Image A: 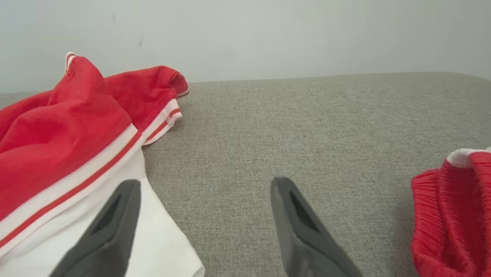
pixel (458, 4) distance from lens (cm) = 50.8
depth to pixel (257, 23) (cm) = 50.1
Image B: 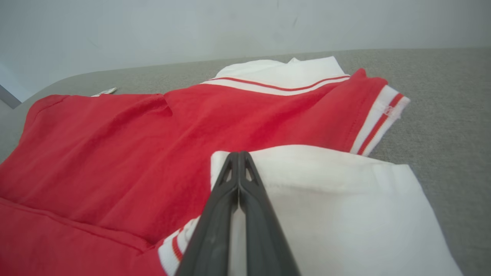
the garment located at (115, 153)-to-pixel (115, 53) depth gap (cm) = 36.0
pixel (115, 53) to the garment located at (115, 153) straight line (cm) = 50.7
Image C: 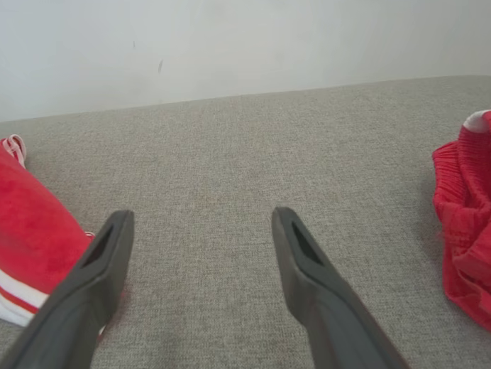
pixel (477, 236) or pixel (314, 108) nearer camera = pixel (477, 236)
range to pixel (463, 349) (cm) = 15.8
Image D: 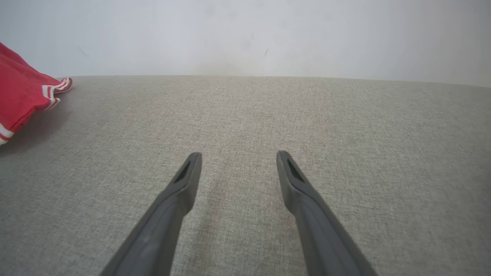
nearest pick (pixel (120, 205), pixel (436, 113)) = pixel (120, 205)
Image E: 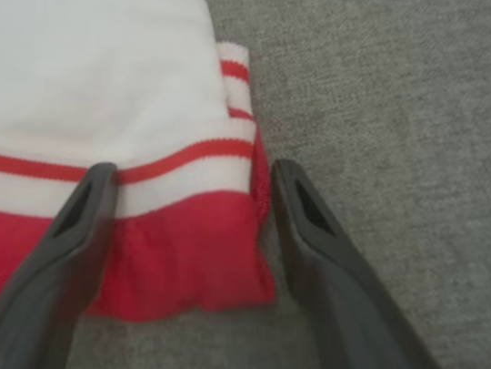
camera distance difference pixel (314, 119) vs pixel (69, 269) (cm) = 3.1
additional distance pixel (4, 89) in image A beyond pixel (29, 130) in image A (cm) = 32.7
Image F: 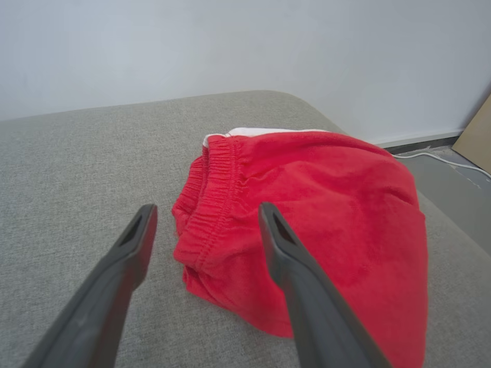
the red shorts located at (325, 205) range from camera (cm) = 15.5
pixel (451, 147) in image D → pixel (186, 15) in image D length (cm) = 52.7
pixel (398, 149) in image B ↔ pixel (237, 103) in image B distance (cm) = 12.1
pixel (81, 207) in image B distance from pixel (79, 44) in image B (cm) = 62.8
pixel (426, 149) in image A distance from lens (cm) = 27.7
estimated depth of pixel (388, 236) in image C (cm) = 20.5
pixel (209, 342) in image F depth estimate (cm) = 14.6
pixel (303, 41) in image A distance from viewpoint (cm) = 52.3
